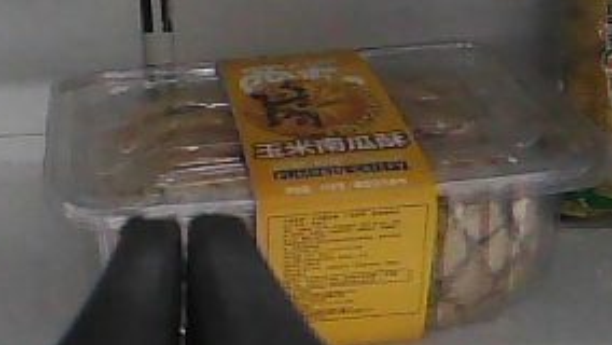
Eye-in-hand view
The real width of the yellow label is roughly 7.2 cm.
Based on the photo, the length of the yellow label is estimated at 14.4 cm.
